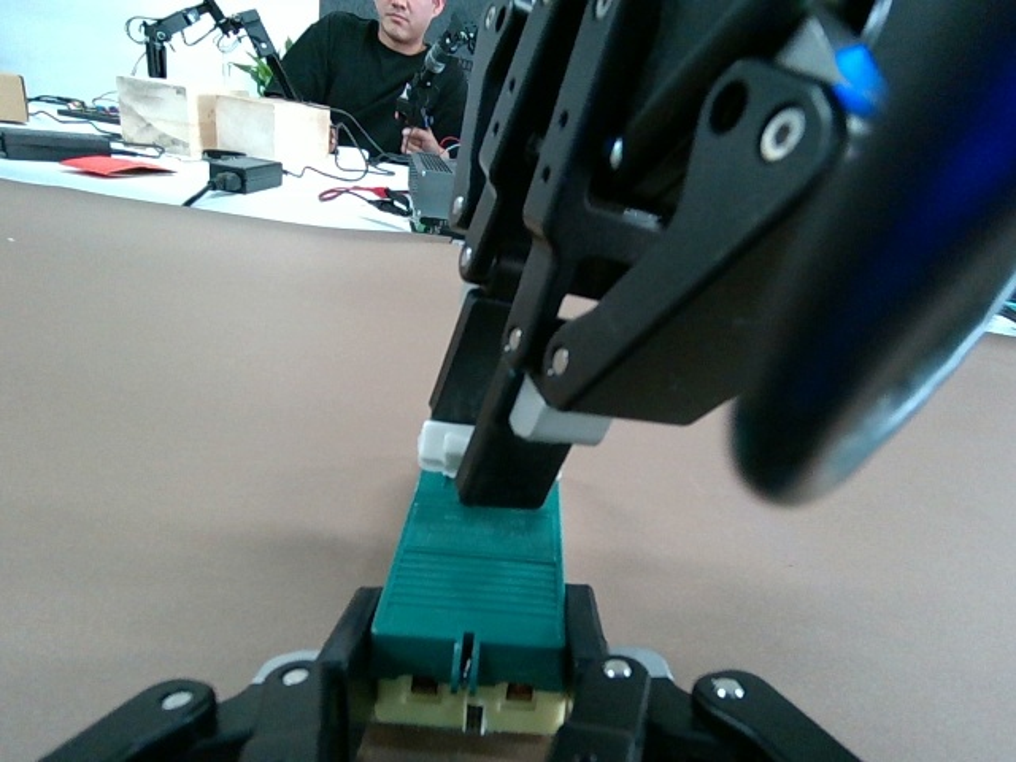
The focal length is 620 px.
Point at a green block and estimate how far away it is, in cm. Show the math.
Location: (470, 610)
Edges: (388, 581), (562, 581)
Apparent size = 562 − 388 = 174 px
Real size ≈ 4.0 cm
Depth = focal length × real size ÷ apparent size = 620 × 4.0 ÷ 174 = 14.3 cm
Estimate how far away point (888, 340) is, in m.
0.069
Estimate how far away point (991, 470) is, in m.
0.315
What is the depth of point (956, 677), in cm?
18.0
